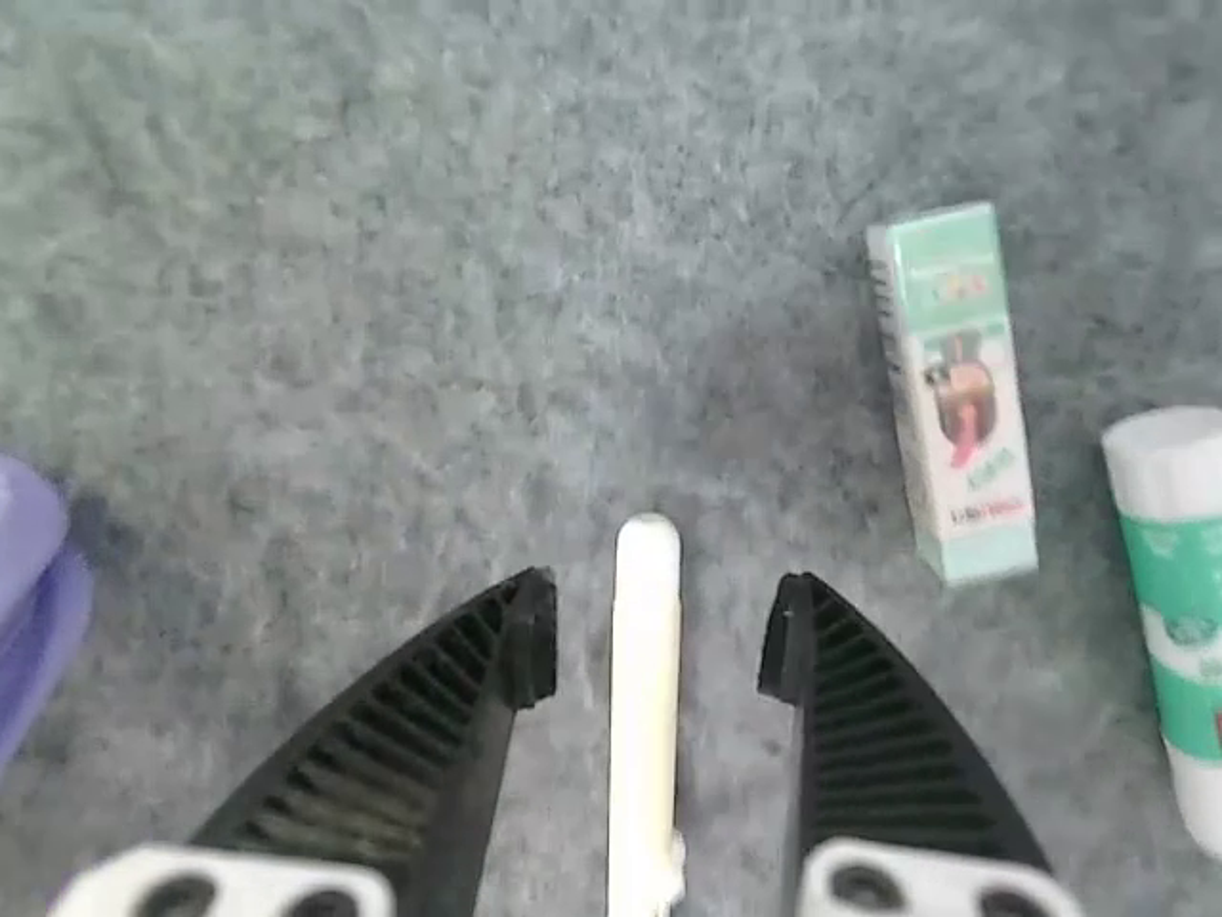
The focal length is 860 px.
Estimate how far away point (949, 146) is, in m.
0.147
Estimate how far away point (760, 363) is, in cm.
15.2
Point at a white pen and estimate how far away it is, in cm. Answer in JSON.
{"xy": [648, 709], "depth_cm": 16.0}
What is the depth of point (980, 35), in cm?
14.3
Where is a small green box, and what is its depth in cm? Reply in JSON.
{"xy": [955, 392], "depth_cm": 13.8}
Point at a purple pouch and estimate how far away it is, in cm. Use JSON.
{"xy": [29, 595], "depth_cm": 14.3}
